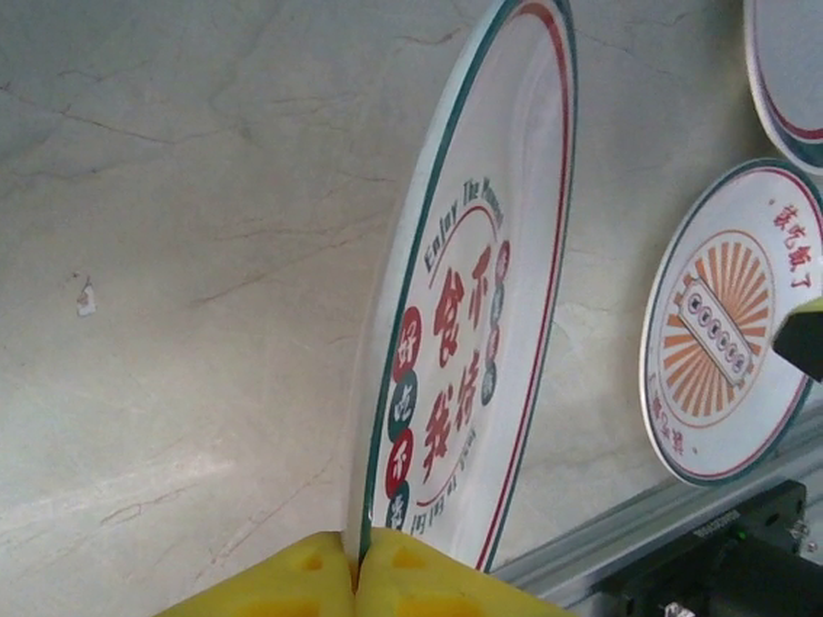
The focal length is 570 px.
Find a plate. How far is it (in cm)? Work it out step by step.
Pixel: (743, 257)
Opposite edges: (709, 484), (753, 162)
Apparent size = sqrt((753 - 709)**2 + (484 - 162)**2) = 325 px
Actual size ~ 17.7 cm
Depth = focal length * actual size / apparent size = 570 * 17.7 / 325 = 31.0 cm
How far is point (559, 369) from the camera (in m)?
0.27
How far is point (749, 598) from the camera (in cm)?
32.4
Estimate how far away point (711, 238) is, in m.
0.30
